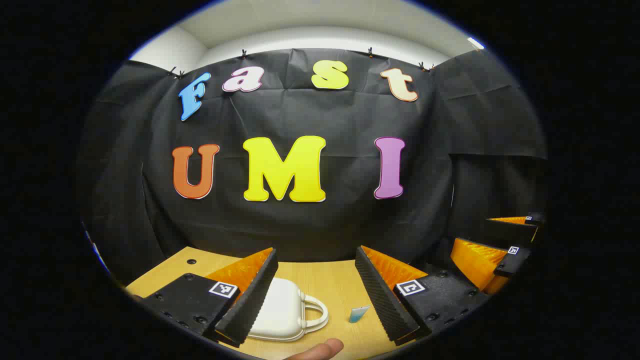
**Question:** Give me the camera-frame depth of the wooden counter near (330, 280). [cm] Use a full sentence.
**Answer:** The distance between the lens and the wooden counter near (330, 280) is 50.5 centimetres.

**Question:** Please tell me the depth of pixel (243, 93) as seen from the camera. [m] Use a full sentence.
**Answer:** From the lens, pixel (243, 93) is about 0.579 metres away.

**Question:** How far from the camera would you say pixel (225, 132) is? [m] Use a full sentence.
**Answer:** Pixel (225, 132) has a depth from the camera of 0.579 metres.

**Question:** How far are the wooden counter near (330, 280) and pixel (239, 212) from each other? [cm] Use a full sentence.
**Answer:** A string stretched from the wooden counter near (330, 280) to pixel (239, 212) would measure 47.6 centimetres.

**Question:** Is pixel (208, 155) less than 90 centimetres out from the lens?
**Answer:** yes

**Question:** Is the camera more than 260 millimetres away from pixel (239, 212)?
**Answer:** yes

